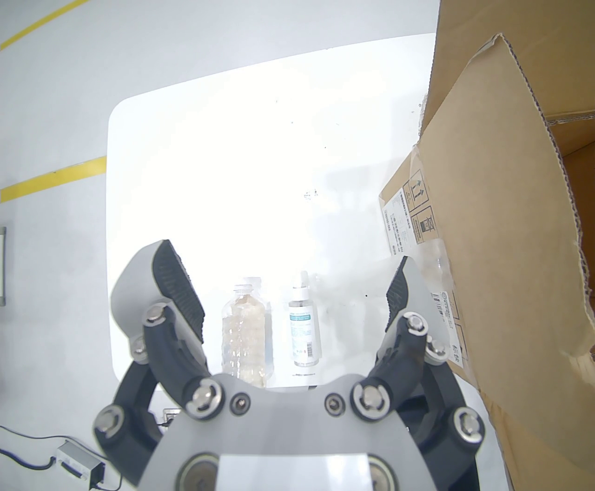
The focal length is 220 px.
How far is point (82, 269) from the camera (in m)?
1.114
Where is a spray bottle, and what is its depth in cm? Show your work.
Position in the image: (304, 325)
Opposite edges: (300, 273), (307, 367)
Span in pixels = sqrt((307 - 300)^2 + (367 - 273)^2) = 94 px
Actual span ≈ 13.9 cm
Distance = focal length * actual span / span in pixels = 220 * 13.9 / 94 = 32.5 cm
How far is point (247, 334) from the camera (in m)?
0.366
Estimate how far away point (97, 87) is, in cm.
121.8
